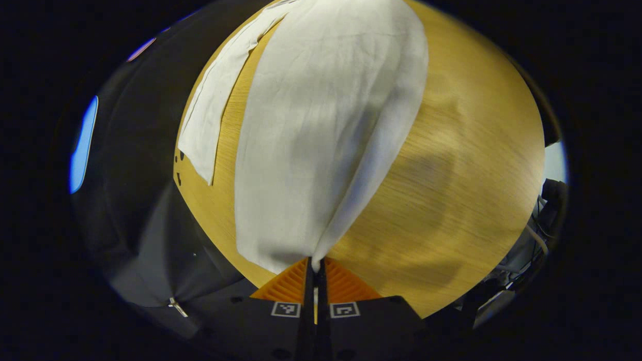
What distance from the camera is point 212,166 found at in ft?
0.777

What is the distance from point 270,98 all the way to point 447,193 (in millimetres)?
186

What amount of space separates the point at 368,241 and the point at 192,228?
0.652 m

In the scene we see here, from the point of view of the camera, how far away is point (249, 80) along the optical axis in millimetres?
179

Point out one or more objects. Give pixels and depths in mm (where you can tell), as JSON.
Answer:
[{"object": "wooden table", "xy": [468, 150]}, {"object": "white trousers", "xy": [323, 125], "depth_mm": 125}]

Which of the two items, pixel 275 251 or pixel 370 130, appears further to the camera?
pixel 275 251

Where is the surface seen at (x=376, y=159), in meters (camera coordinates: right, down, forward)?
(0.036, -0.016, 0.103)

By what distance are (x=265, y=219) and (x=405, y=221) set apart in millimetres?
140

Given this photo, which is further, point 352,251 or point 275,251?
point 275,251

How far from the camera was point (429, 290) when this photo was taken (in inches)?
3.47

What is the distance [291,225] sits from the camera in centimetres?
15.3

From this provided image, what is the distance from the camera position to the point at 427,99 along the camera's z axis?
0.083 meters

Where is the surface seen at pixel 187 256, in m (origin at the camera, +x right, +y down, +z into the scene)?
(-0.487, 0.310, 0.391)

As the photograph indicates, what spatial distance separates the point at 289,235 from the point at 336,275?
2.77 inches

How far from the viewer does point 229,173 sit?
8.29 inches

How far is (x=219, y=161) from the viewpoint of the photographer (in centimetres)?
22.3

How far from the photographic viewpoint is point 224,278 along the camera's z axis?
17.08 inches
